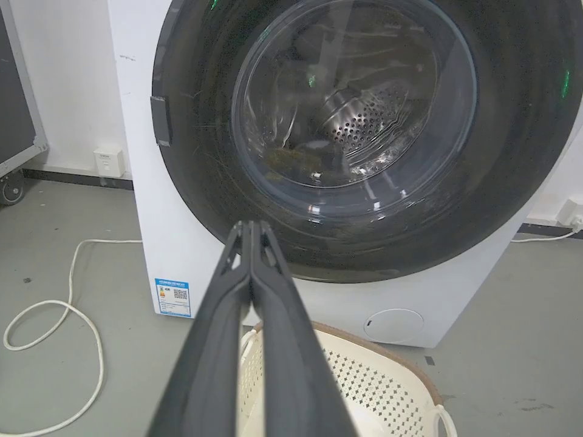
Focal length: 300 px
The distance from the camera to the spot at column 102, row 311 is 65 centimetres.
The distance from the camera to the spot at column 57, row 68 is 84 centimetres.
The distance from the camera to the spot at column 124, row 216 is 95 centimetres.
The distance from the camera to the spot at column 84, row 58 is 83 centimetres.
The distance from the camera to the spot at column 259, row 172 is 46 centimetres.
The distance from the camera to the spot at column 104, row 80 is 87 centimetres.
